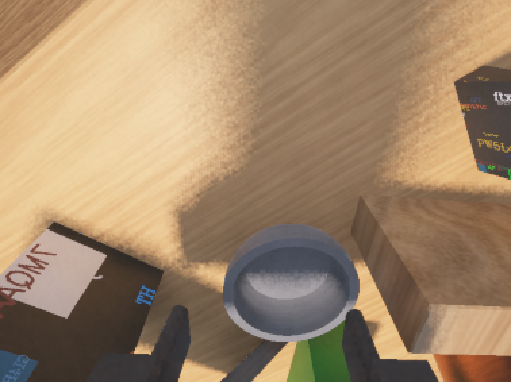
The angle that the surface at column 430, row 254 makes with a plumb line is 0°.
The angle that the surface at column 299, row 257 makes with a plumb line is 90°.
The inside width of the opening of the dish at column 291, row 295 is 5.9 centimetres.
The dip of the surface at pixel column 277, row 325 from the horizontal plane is 85°.
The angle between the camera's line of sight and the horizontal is 65°.
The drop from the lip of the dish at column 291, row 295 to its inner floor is 2.2 centimetres.
